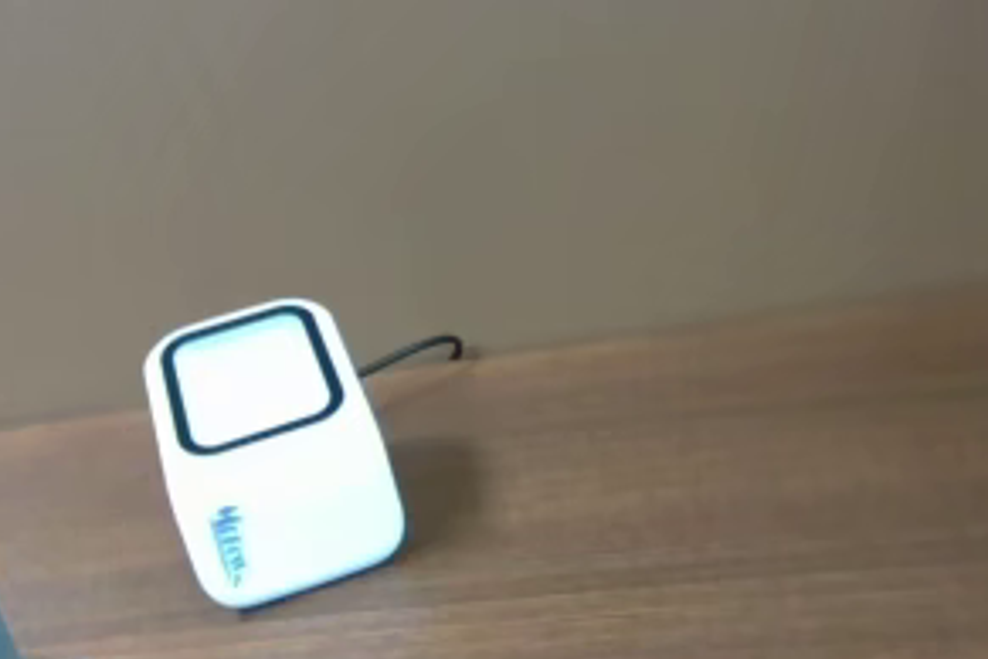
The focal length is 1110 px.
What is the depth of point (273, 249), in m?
0.632
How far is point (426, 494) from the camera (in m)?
0.521
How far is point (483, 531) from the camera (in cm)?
48.1
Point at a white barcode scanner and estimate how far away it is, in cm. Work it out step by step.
Location: (280, 480)
Edge pixels: (168, 484), (371, 416)
Size in the image = sqrt((371 - 168)^2 + (484 - 416)^2) = 214 px
Actual size: about 8.7 cm
Depth = focal length * actual size / size in the image = 1110 * 8.7 / 214 = 45.1 cm
